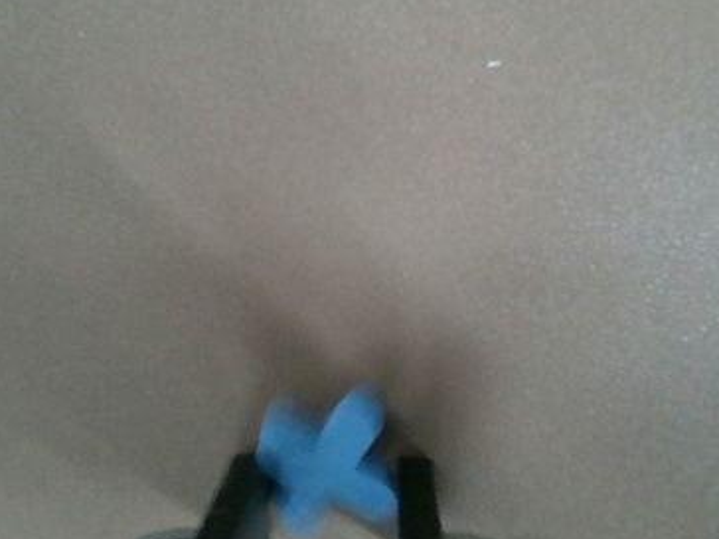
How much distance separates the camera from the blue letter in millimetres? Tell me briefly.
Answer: Somewhere near 148 mm.
